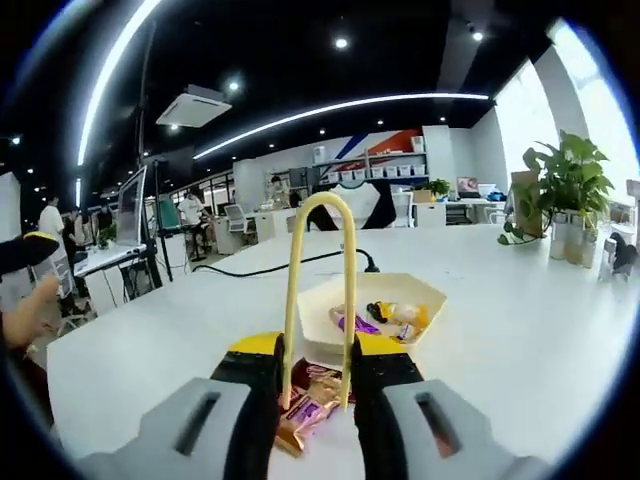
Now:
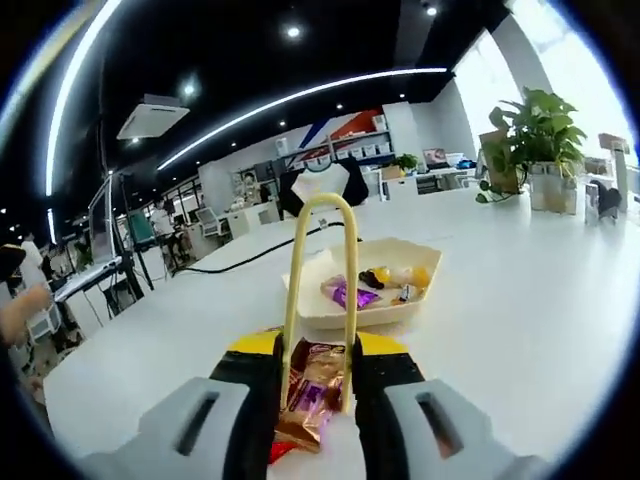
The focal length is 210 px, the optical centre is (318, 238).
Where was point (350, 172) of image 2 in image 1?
[381, 194]
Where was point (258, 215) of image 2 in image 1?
[286, 220]
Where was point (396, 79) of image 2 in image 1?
[438, 102]
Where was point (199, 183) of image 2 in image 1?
[232, 178]
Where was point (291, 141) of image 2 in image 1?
[329, 150]
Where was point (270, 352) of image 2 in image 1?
on the gripper
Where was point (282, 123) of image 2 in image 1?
[322, 131]
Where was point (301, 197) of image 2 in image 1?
[329, 212]
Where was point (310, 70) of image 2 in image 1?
[354, 83]
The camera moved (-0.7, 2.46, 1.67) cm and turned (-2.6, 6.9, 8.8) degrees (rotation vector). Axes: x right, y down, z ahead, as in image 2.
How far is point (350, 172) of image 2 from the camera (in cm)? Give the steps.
Same point in image 1: (381, 194)
Lens distortion: small
Corrected for the turn = (381, 194) rotated by (2.6, -6.9, -8.8) degrees = (347, 178)
Disparity in y = 178 - 172 = 6 px, too small to triangulate
Depth ≈ 105.8 cm
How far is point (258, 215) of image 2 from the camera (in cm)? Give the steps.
Same point in image 1: (286, 220)
Lens distortion: small
Corrected for the turn = (286, 220) rotated by (2.6, -6.9, -8.8) degrees = (256, 217)
Disparity in x = 256 - 258 = -2 px, too small to triangulate
Depth ≈ 361.2 cm
